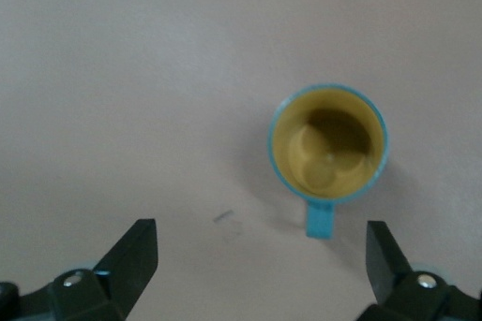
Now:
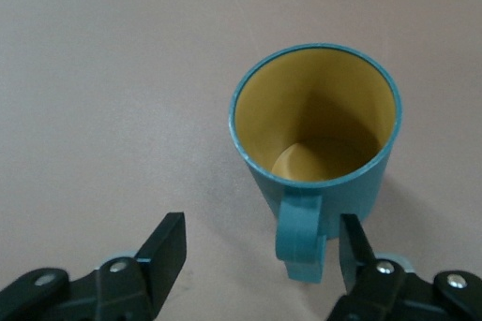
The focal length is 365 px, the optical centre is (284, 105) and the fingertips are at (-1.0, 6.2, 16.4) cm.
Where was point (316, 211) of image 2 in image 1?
[332, 212]
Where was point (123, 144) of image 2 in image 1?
[161, 125]
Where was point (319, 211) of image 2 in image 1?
[334, 211]
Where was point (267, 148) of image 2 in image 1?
[287, 137]
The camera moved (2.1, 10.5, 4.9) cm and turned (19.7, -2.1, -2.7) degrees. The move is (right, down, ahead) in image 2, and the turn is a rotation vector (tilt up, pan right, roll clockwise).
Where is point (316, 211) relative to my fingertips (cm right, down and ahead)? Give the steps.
In image 1: (332, 212)
Lens distortion: small
Corrected for the turn = (332, 212) rotated by (-19.7, 2.1, 2.7) degrees = (347, 375)
Disparity in y = 375 - 211 = 164 px
Pixels from centre = 375 - 105 = 270 px
Depth = (focal length × move down - pixels from centre × move ahead) / disparity = (365 × 10.5 - 270 × 4.9) / 164 = (3832.5 - 1323) / 164 = 2509.5 / 164 = 15.3 cm
Right of the camera = (x - centre x) × depth / focal length = (316 - 284) × 15.3 / 365 = 1.3 cm
Down from the camera = (y - centre y) × depth / focal length = (211 - 105) × 15.3 / 365 = 4.4 cm
From the fingertips = (right, down, depth) - fingertips = (1.3, 4.4, 15.3) - (-1.0, 6.2, 16.4) = (2.3, -1.8, -1.1) cm
If I closed now, would that point be between the fingertips? maybe
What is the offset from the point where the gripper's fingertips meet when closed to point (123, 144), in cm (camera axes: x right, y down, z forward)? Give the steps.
In image 1: (161, 125)
Lens distortion: small
Corrected for the turn = (161, 125) rotated by (-19.7, 2.1, 2.7) degrees = (163, 251)
Disparity in y = 251 - 144 = 107 px
Pixels from centre = 251 - 105 = 146 px
Depth = (focal length × move down - pixels from centre × move ahead) / disparity = (365 × 10.5 - 146 × 4.9) / 107 = (3832.5 - 715.4) / 107 = 3117.1 / 107 = 29.1 cm
Right of the camera = (x - centre x) × depth / focal length = (123 - 284) × 29.1 / 365 = -12.8 cm
Down from the camera = (y - centre y) × depth / focal length = (144 - 105) × 29.1 / 365 = 3.1 cm
From the fingertips = (right, down, depth) - fingertips = (-12.8, 3.1, 29.1) - (-1.0, 6.2, 16.4) = (-11.8, -3.1, 12.7) cm
If I closed now, would that point be between the fingertips? no
